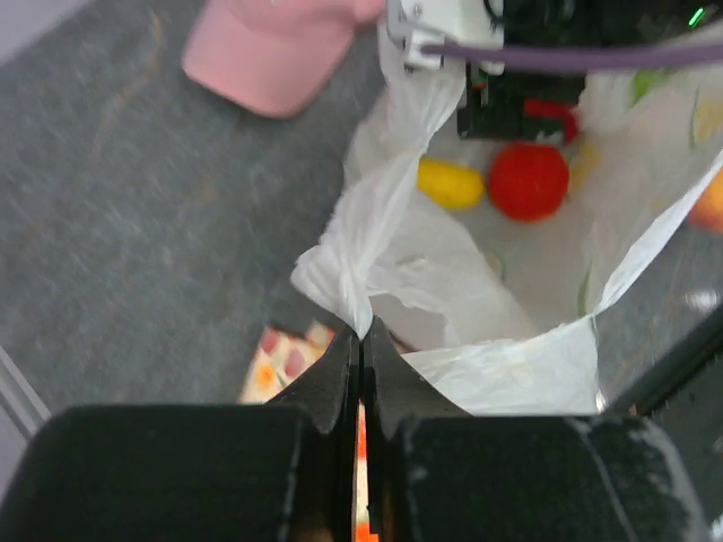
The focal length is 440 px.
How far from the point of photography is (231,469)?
1.21 inches

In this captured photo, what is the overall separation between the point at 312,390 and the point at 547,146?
0.344 m

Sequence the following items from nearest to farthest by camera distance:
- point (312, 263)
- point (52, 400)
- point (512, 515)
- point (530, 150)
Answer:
point (512, 515) → point (312, 263) → point (530, 150) → point (52, 400)

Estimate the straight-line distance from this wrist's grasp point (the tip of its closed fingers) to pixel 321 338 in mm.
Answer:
299

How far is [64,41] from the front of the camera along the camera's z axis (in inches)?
19.32

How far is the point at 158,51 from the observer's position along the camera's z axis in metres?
0.489

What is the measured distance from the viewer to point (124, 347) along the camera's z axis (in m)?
0.451

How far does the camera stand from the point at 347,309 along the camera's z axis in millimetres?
136

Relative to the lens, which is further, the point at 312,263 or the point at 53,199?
the point at 53,199

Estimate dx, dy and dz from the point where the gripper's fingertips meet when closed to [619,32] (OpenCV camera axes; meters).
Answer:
(0.135, -0.146, 0.083)

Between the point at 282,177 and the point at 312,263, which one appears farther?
the point at 282,177

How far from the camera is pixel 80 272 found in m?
0.461

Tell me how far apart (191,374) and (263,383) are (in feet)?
0.285

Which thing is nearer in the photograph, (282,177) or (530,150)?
(530,150)

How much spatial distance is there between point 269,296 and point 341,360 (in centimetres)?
36.6

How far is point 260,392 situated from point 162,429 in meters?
0.405

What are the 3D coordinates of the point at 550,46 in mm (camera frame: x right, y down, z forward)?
(109, -135, 262)

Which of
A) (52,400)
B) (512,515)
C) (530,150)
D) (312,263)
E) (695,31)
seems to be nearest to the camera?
(512,515)

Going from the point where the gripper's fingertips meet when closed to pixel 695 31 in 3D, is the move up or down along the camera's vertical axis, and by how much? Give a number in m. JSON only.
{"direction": "up", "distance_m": 0.138}

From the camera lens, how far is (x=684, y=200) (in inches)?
8.51

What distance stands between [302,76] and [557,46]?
0.282 meters

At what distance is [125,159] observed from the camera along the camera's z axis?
18.70 inches

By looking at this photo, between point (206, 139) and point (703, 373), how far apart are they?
0.576 meters

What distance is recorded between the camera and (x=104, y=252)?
1.520 ft

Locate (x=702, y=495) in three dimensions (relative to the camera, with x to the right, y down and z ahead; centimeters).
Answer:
(32.9, 21.9, 43.2)

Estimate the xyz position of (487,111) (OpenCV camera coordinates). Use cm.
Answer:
(8.0, -10.9, 29.7)

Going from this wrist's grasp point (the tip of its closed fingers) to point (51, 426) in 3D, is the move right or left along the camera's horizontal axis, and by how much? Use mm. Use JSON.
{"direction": "left", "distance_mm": 22}
